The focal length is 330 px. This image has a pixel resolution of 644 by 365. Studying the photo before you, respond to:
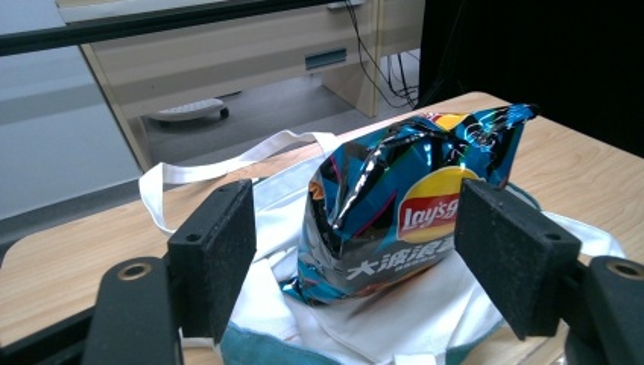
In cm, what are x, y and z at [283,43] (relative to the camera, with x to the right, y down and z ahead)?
(-16.4, -58.2, 137.5)

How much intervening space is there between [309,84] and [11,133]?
1538mm

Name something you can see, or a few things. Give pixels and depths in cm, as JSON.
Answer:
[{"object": "white tote bag", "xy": [357, 320], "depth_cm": 28.1}]

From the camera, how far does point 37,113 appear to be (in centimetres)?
108.5

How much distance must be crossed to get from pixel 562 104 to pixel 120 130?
65.20 inches

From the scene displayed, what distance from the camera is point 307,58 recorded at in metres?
1.46

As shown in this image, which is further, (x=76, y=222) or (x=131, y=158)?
(x=131, y=158)

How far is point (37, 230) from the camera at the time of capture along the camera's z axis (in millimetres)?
1197

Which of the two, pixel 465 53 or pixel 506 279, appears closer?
pixel 506 279

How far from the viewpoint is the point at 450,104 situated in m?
0.63

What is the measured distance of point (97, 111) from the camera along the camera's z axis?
1160 mm

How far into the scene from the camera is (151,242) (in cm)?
38.7

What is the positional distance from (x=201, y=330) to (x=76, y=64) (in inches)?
52.09

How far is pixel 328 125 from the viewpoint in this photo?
69.34 inches

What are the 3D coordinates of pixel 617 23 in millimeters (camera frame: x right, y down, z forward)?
(883, -476, 983)

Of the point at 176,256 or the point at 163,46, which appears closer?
the point at 176,256

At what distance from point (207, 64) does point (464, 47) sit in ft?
3.47

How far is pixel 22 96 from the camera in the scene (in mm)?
1045
